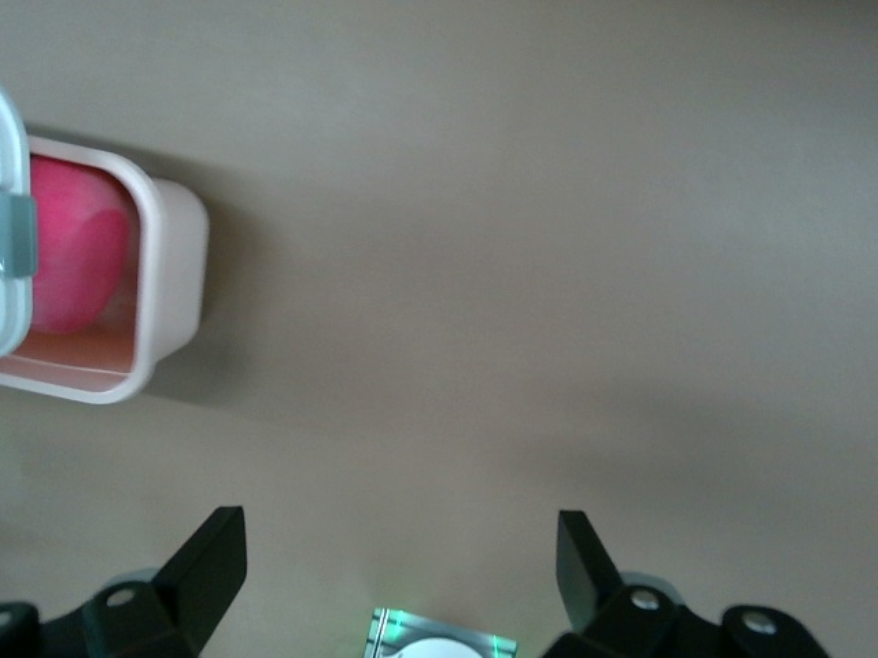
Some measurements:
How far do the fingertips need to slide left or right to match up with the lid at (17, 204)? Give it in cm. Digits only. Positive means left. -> 30.7
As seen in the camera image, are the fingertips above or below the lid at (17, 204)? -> below
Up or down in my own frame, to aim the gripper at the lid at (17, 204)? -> up
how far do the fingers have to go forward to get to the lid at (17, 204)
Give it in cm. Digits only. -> 25.2
